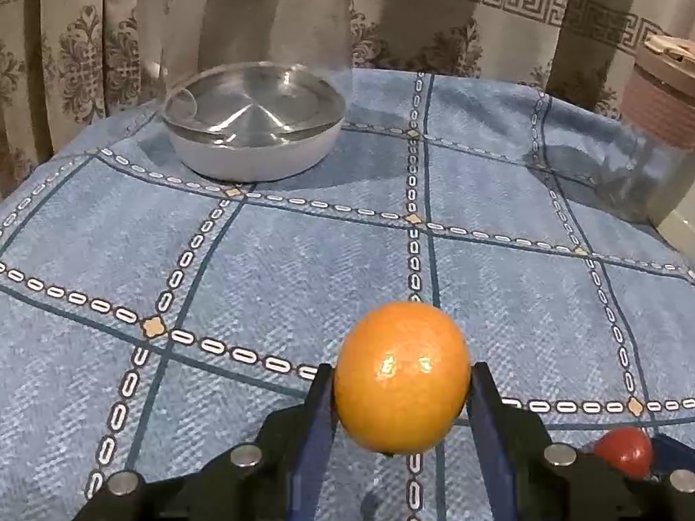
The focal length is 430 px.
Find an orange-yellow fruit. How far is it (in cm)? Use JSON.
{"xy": [401, 376], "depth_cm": 10.2}
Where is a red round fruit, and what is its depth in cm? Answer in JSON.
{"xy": [627, 447], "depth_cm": 15.9}
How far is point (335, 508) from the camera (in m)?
0.142
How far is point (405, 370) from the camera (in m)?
0.102
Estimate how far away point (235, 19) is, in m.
0.239
